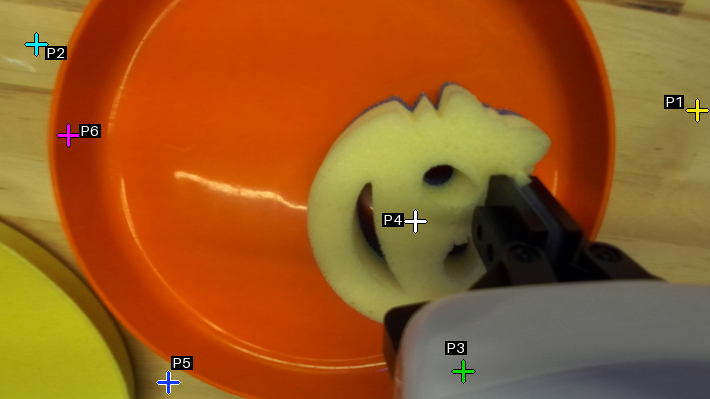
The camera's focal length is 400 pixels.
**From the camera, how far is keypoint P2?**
17.9 centimeters.

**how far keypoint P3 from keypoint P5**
24.5 centimeters.

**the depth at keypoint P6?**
17.3 centimeters.

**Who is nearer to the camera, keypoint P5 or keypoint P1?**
Keypoint P1.

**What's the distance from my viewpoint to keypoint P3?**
6.5 centimeters.

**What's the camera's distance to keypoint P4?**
16.4 centimeters.

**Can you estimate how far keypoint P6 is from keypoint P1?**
28.8 centimeters.

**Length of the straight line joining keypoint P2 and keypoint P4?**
18.9 centimeters.

